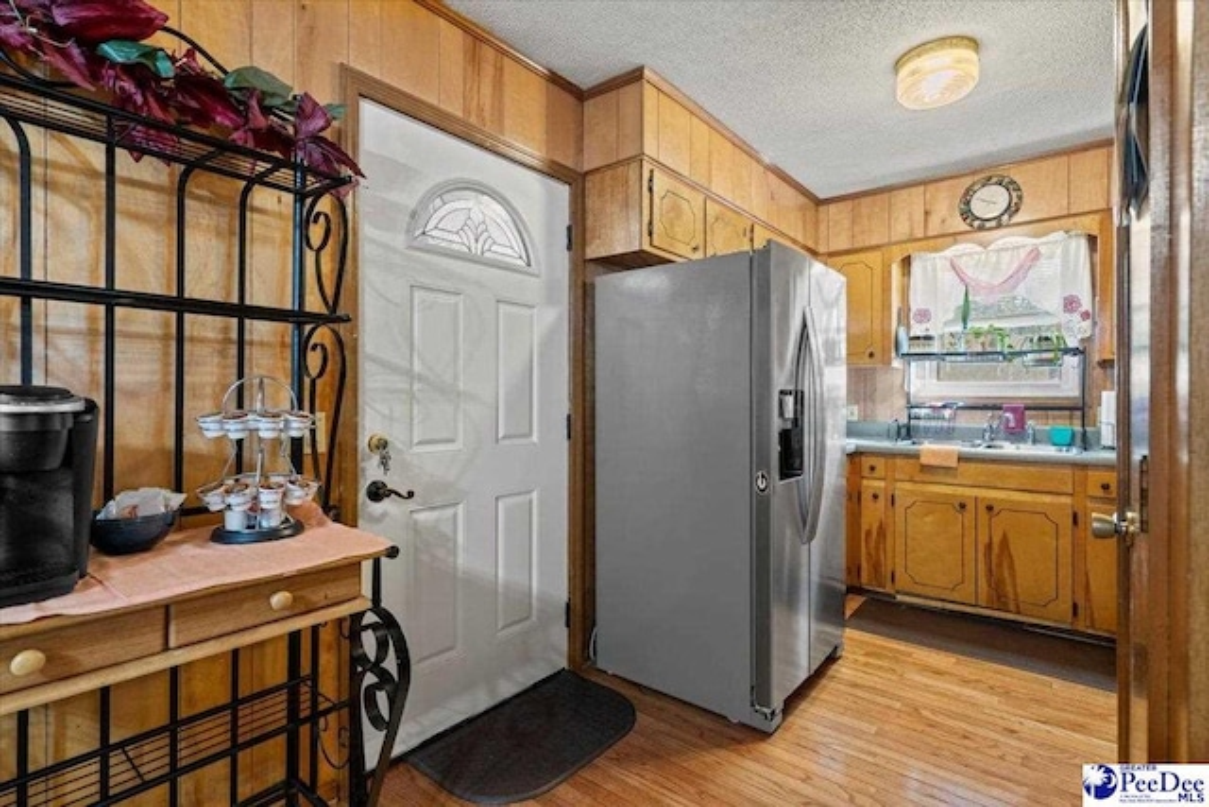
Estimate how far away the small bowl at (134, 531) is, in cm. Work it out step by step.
Endpoints: (90, 528), (174, 524)
Actual span ≈ 16.5 cm
Apparent span = sqrt((174 - 90)^2 + (528 - 524)^2) = 84 px
Focal length ≈ 590 px
Distance = focal length * actual span / apparent span = 590 * 16.5 / 84 = 115.9 cm
